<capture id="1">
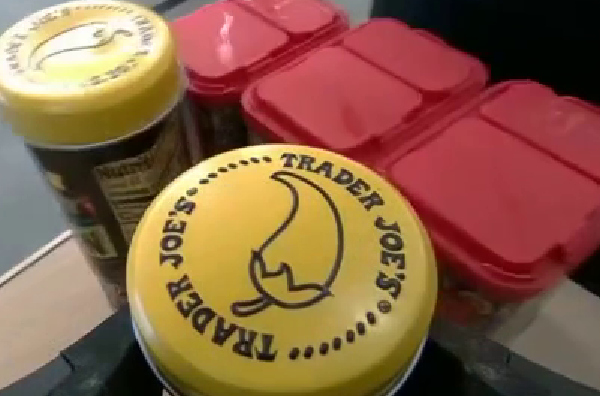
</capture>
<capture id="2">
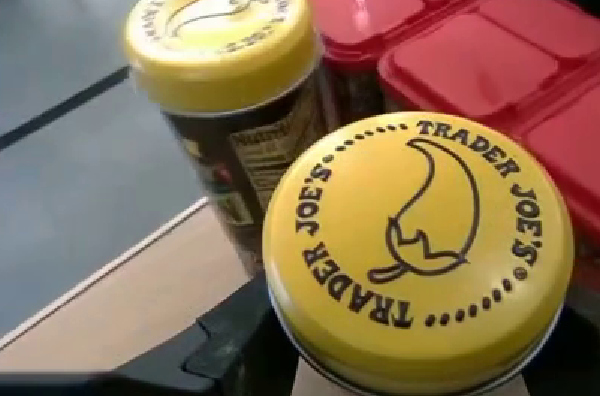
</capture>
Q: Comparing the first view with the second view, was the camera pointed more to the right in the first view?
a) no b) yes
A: b) yes
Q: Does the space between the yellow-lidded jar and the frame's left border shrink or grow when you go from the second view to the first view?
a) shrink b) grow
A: a) shrink
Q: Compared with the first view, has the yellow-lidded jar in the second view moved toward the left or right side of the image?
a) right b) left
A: a) right
